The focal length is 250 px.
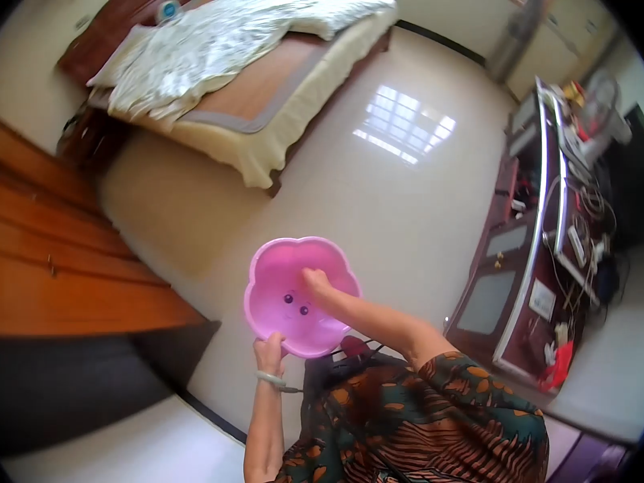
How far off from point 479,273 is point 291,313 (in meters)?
0.963

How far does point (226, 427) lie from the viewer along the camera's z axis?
3.414 feet

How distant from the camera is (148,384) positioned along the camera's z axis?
88.6 centimetres

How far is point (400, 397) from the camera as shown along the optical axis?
253mm

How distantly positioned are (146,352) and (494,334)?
1.574 m

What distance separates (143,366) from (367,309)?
3.985ft

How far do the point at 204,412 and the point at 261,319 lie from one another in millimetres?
1125

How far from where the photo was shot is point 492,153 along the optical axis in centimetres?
148.4

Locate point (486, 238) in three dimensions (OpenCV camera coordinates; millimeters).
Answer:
(921, -22, 1159)

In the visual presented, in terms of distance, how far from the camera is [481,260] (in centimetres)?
108.9

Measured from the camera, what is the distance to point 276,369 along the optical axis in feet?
1.364

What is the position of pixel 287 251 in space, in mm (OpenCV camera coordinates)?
(-82, 23, 586)

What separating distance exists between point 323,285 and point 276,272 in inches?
5.50

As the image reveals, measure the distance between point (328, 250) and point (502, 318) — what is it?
0.725m

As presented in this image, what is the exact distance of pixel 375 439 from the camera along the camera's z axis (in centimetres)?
20.3

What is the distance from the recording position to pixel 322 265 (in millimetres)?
589

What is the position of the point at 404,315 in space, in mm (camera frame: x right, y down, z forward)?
(127, 114, 354)

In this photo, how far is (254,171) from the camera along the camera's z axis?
104.5 centimetres
